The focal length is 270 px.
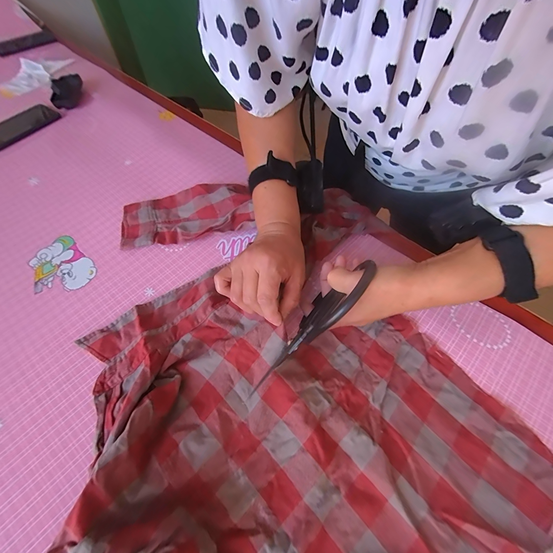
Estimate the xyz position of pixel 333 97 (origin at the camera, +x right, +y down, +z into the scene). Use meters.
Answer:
(0.060, -0.189, 0.289)

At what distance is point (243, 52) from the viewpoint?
10.49 inches

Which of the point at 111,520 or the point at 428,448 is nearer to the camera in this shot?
the point at 111,520

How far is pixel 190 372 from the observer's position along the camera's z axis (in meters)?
0.33

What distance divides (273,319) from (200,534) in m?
0.20

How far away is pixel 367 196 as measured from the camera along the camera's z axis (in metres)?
0.61

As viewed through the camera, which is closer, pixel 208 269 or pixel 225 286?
pixel 225 286

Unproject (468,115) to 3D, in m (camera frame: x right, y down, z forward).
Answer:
(0.148, -0.125, 0.213)

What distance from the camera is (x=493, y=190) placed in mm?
248

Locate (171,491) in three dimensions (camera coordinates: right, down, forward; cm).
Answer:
(-10.0, 20.3, 26.0)

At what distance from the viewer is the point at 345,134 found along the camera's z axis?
510 mm

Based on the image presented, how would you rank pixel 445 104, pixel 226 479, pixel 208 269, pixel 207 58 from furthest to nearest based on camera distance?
pixel 208 269 → pixel 207 58 → pixel 226 479 → pixel 445 104

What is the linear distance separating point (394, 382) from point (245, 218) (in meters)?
0.30

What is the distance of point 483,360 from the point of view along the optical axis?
341mm

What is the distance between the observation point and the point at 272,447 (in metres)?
0.29

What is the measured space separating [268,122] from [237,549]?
45.1cm

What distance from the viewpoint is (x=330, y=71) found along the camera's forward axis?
0.26 m

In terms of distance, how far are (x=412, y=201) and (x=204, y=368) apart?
0.54 metres

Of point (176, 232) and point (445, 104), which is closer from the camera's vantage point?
point (445, 104)

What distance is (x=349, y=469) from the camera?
28.6 cm

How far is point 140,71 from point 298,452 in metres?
1.75

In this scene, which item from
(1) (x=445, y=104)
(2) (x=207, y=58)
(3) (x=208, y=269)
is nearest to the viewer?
(1) (x=445, y=104)

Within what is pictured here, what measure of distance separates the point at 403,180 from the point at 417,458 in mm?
385
